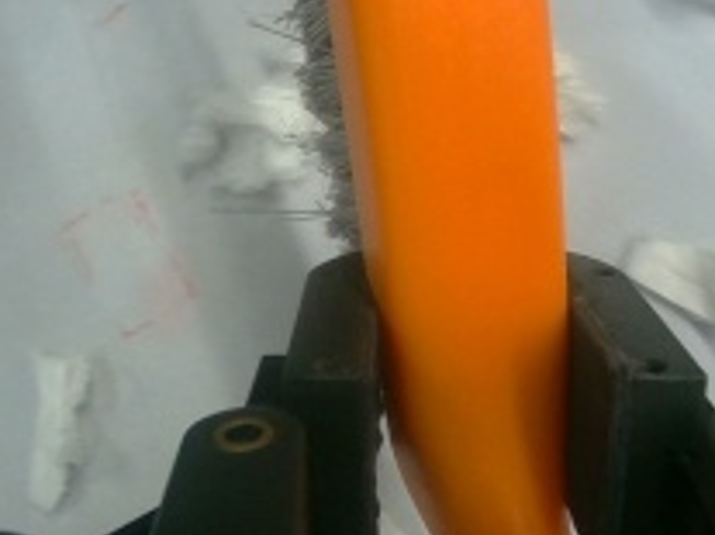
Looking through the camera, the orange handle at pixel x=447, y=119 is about 8.1 cm away.
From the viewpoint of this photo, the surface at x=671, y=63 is 24.1 cm away.
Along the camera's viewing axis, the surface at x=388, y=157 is 8.2 cm out.
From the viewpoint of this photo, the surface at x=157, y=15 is 26.3 cm away.
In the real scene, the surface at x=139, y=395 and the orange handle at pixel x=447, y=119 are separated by 15.6 cm, point to point.
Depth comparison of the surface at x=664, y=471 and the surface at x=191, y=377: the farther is the surface at x=191, y=377.
